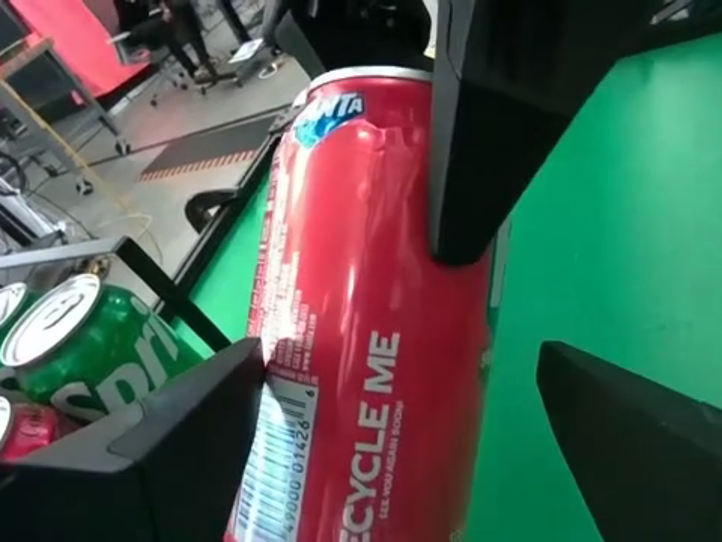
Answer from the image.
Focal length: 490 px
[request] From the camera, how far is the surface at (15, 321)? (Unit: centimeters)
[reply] 25
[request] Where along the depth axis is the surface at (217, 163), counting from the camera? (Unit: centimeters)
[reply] 302
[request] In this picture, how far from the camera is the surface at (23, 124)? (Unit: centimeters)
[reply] 367
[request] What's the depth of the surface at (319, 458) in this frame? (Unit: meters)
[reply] 0.10
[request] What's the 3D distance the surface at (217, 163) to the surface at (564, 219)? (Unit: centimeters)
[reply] 293
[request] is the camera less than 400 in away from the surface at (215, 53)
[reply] yes
